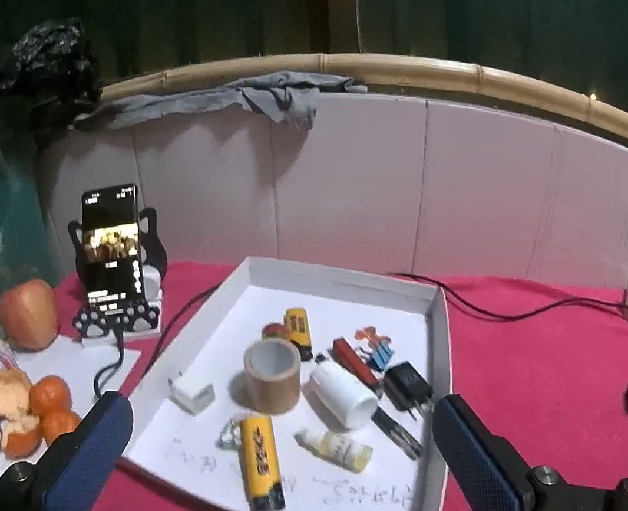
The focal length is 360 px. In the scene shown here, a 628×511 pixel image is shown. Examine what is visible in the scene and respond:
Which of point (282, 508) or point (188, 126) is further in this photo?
point (188, 126)

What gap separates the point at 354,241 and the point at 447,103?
8.99 inches

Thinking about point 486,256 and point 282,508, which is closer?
point 282,508

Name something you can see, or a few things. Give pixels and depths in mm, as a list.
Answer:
- white bottle [341, 394]: 277 mm
- stand [154, 252]: 426 mm
- black charger [406, 385]: 302 mm
- apple [27, 313]: 311 mm
- white plug [192, 395]: 276 mm
- white tray [439, 362]: 333 mm

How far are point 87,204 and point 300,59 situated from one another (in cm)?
32.2

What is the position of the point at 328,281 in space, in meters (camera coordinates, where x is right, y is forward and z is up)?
(0.018, 0.449, -0.031)

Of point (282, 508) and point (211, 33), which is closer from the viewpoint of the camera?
point (282, 508)

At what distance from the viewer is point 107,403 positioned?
0.273 ft

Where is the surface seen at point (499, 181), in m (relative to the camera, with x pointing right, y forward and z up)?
(0.256, 0.448, 0.107)

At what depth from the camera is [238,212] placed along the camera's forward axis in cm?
49.0

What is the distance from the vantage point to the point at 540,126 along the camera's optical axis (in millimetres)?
409

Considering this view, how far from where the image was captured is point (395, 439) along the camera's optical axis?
0.880ft

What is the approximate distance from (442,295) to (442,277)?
4.72 inches

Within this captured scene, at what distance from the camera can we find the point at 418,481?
236 mm

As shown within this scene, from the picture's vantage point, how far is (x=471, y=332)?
0.403 m

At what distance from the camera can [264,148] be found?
1.478 ft

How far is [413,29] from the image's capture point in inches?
20.36

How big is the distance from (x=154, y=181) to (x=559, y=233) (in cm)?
60.7
